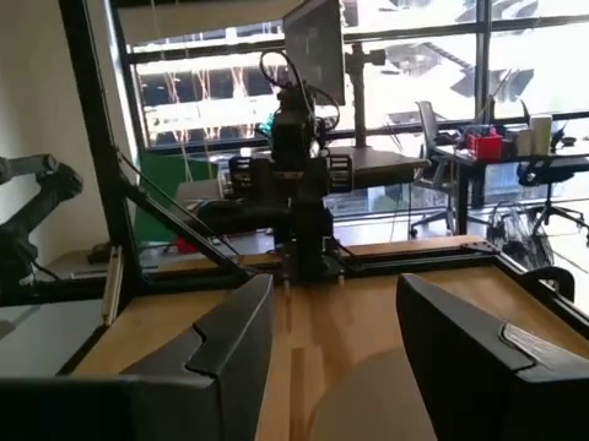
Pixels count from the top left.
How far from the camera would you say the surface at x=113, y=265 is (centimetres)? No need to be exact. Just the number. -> 74
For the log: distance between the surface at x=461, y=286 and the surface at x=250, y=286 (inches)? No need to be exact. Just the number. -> 27
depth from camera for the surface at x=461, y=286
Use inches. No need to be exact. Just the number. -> 28
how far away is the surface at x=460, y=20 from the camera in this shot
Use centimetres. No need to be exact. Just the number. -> 328
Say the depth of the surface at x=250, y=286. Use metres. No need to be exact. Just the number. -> 0.10
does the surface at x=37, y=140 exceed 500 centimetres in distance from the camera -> no
